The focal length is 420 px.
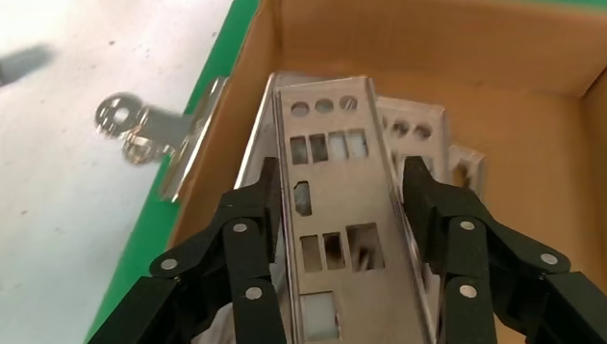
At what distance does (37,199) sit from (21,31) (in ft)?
0.652

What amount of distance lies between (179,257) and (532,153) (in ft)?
0.616

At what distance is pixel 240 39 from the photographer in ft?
0.838

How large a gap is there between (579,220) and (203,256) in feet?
0.597

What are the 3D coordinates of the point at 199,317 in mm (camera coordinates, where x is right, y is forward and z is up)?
(-27, 111, -38)

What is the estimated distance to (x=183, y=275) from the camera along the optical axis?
0.104m

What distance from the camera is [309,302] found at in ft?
0.472

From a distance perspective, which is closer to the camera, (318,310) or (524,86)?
(318,310)

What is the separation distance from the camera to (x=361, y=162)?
0.169 m

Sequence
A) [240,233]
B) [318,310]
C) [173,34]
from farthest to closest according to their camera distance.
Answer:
1. [173,34]
2. [318,310]
3. [240,233]

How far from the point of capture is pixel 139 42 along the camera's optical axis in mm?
413

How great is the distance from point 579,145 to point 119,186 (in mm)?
322

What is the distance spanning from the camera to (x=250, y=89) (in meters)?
0.215

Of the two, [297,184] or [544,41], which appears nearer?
[297,184]

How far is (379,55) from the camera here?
9.14 inches

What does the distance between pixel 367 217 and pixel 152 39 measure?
1.131 feet

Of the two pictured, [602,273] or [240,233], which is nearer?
[240,233]

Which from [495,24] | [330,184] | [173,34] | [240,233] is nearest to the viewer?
[240,233]

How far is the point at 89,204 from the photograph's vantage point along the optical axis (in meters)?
0.335

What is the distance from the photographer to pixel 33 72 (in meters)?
0.398

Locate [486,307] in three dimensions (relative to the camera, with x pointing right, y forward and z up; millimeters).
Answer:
(38, 86, -28)

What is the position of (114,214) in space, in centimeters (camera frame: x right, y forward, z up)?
(-14.8, 33.2, -3.3)

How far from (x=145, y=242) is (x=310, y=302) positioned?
9.3 centimetres
